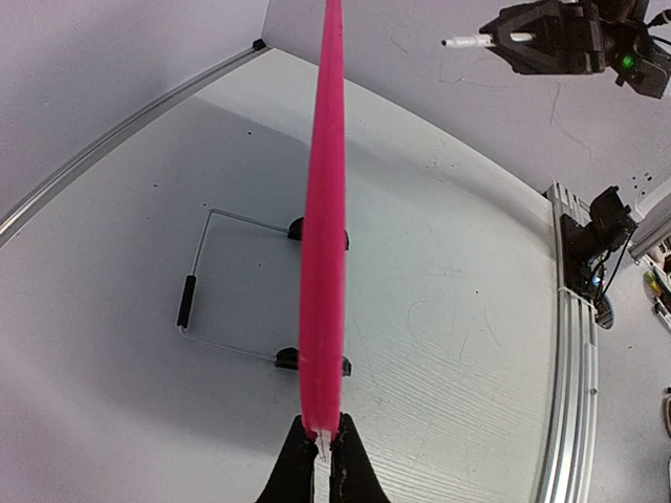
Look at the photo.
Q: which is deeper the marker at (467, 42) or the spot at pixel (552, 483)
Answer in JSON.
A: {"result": "spot at pixel (552, 483)"}
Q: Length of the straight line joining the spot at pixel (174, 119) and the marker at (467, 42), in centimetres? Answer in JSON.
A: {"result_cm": 43.5}
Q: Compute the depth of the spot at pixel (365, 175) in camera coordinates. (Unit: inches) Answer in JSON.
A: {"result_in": 20.9}
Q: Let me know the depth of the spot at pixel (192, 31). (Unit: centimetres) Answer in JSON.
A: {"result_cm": 51.4}
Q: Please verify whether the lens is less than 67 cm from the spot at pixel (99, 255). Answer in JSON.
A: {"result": true}
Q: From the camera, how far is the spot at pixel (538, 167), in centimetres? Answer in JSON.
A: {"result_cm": 67.7}
